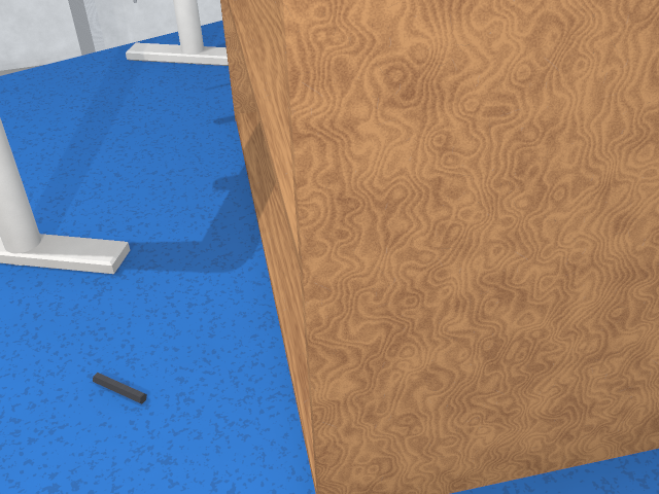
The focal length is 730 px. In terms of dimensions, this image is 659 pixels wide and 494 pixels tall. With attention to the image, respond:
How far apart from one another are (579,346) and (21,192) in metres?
0.41

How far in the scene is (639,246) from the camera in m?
0.31

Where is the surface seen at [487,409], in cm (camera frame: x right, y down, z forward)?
(7.9, 8.1, 36.0)

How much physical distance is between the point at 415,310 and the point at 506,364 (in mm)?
65

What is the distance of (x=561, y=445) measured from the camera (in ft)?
1.29

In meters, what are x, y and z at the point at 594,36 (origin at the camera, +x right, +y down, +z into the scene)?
(0.092, -0.073, 0.249)

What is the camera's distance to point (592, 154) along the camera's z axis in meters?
0.28

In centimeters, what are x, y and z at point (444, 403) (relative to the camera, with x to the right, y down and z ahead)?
(5.6, 7.6, 35.1)

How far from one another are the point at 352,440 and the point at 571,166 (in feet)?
0.55

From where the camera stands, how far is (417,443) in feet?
1.20

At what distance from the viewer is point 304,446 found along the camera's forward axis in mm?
428

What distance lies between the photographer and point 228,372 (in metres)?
0.48

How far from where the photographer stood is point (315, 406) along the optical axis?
0.33 meters

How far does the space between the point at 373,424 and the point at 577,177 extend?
151 mm

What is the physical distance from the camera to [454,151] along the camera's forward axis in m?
0.27

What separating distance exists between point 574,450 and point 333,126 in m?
0.25

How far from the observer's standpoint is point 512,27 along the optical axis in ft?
0.79
